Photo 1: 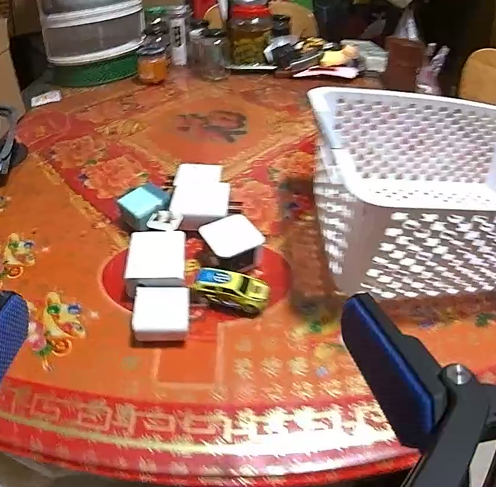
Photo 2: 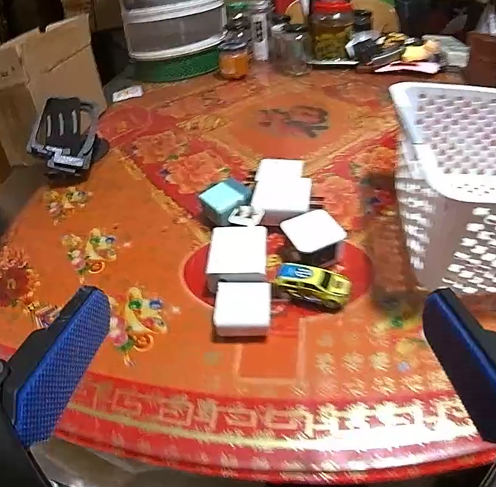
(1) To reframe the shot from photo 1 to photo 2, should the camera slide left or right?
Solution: left
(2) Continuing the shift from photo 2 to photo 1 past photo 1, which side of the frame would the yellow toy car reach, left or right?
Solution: left
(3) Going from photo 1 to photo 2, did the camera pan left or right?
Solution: left
